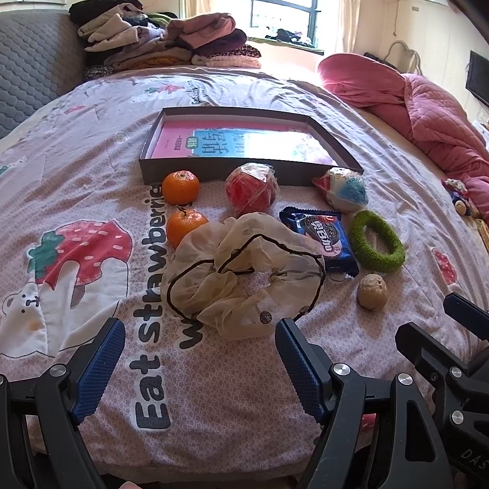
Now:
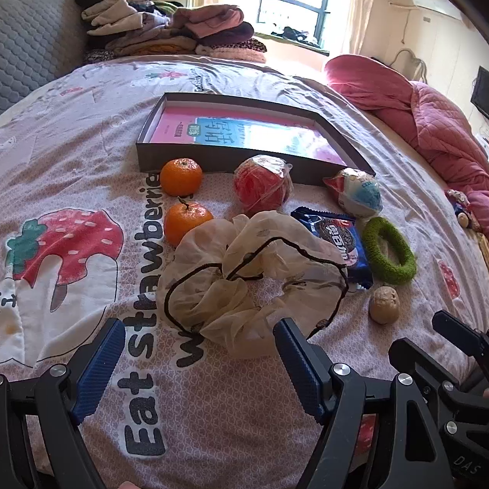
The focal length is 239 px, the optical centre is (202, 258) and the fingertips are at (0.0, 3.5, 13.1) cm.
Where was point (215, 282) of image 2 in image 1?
[209, 276]
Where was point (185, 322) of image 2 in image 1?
[186, 311]
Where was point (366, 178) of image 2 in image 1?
[350, 175]
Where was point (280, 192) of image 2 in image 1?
[265, 195]
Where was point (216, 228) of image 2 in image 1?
[211, 230]
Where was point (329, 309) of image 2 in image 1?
[310, 296]
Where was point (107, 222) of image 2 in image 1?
[117, 231]
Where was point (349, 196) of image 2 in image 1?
[335, 193]
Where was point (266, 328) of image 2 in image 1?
[257, 315]
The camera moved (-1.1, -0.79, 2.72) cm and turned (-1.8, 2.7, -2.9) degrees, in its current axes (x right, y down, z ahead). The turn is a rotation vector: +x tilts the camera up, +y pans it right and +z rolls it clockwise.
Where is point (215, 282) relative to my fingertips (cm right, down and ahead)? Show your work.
In image 1: (209, 276)
Lens distortion: small
With the camera's turn undone = (209, 276) rotated by (1.8, -2.7, 2.9) degrees = (197, 269)
Parallax in x = 197 - 215 = -18 px
Pixels from centre = 197 - 202 = -5 px
Depth = (focal length * move right - pixels from centre * move ahead) / parallax = (239 * (-1.1) - (-5) * 2.72) / (-18) = (-262.9 - (-13.6)) / (-18) = -249.3 / (-18) = 13.9 cm
Right of the camera = (x - centre x) * depth / focal length = (215 - 202) * 13.9 / 239 = 0.8 cm
Down from the camera = (y - centre y) * depth / focal length = (282 - 258) * 13.9 / 239 = 1.4 cm
Offset = (right, down, depth) - fingertips = (0.8, 1.4, 13.9) - (0.0, 3.5, 13.1) = (0.8, -2.1, 0.8) cm
Between the fingers? maybe
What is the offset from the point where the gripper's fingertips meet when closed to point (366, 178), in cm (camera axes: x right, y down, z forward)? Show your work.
In image 1: (350, 175)
Lens distortion: too large to triangulate
Estimated depth ~ 19.6 cm
Right of the camera ~ 17.1 cm
Down from the camera ~ -8.3 cm
Offset = (right, down, depth) - fingertips = (17.1, -8.3, 19.6) - (0.0, 3.5, 13.1) = (17.1, -11.8, 6.5) cm
Between the fingers? no
